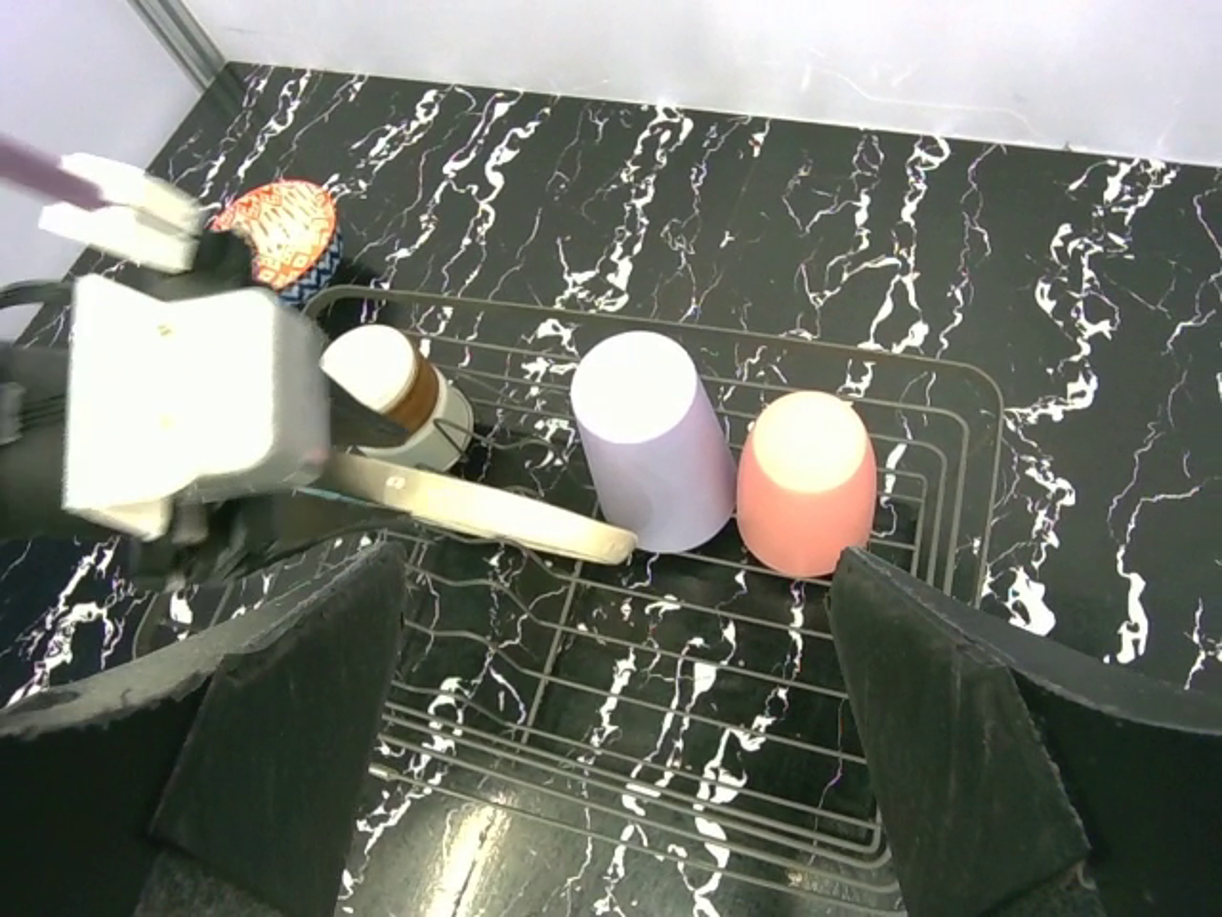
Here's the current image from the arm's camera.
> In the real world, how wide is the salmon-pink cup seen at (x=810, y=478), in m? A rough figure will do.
approx. 0.07 metres
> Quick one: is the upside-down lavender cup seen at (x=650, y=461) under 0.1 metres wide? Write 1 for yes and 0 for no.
1
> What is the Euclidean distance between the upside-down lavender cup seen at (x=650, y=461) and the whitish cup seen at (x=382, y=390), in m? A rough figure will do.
approx. 0.17 metres
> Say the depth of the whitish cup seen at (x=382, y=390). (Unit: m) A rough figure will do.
approx. 0.43 metres
